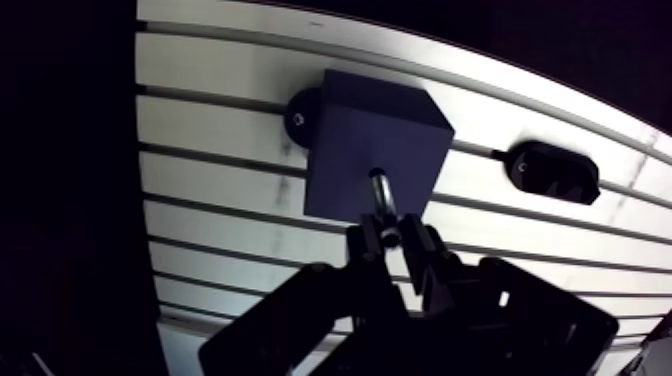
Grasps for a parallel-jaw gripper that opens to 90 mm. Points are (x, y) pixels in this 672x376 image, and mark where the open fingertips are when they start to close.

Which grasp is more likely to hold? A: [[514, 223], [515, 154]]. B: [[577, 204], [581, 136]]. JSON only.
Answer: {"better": "B", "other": "slips"}

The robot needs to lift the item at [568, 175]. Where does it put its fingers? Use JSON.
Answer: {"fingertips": [[547, 203], [567, 137]]}

